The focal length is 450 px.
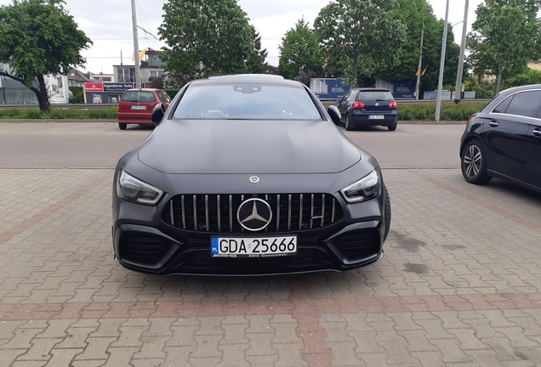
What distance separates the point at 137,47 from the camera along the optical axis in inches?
1000

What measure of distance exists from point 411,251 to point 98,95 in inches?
2542

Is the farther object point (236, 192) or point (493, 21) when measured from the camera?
point (493, 21)

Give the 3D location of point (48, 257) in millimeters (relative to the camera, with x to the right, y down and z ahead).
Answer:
(-2039, 682, 4117)

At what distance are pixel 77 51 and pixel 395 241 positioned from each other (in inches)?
845

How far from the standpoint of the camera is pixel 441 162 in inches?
387

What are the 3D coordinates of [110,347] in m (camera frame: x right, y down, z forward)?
(-0.96, 0.98, 2.68)

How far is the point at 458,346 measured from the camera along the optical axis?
2.72m

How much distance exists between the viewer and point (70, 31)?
21375 millimetres

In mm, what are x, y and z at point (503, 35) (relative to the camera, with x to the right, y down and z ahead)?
(15841, -10070, 30469)

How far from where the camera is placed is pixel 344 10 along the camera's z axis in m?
29.9

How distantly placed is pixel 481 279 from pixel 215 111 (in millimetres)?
2806

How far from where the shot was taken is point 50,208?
579cm

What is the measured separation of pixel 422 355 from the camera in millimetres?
2627

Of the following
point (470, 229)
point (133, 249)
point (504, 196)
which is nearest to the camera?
point (133, 249)

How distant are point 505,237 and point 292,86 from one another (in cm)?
282

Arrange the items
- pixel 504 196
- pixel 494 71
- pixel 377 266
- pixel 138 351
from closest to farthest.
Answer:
pixel 138 351 → pixel 377 266 → pixel 504 196 → pixel 494 71

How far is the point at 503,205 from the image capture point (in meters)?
6.10

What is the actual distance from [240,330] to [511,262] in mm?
2667

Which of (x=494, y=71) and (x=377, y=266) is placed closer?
(x=377, y=266)

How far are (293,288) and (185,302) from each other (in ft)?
2.74

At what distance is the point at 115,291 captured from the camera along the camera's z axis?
342cm
